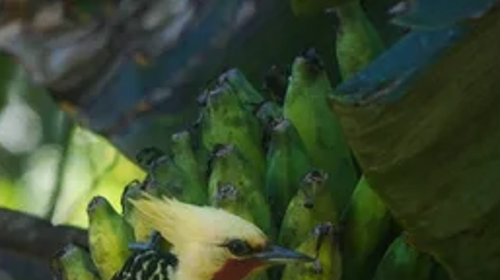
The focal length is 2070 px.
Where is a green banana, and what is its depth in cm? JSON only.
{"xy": [320, 125], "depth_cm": 131.2}
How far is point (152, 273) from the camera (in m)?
1.229
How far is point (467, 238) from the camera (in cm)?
109.3
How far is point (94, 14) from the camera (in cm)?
161.8
